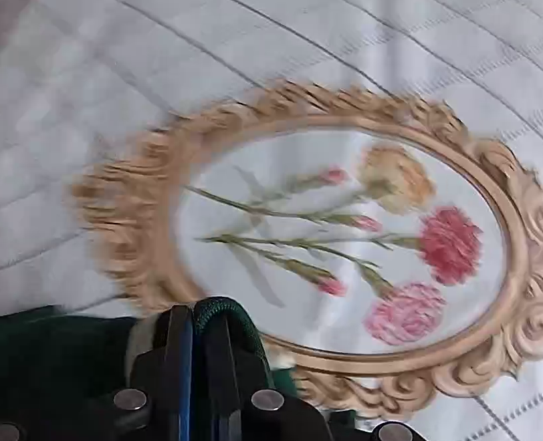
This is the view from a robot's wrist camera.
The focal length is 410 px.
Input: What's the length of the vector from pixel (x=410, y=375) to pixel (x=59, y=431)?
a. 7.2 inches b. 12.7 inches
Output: a
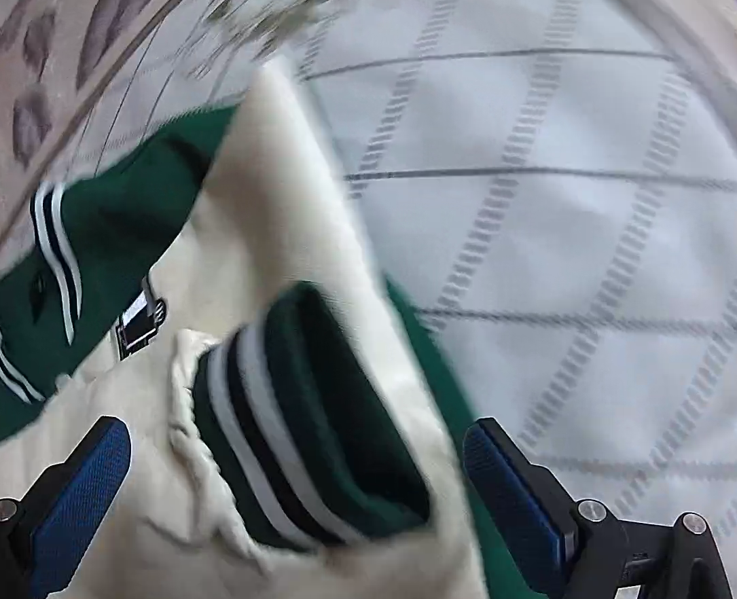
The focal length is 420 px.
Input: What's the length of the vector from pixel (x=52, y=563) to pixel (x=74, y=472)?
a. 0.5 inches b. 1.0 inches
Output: b
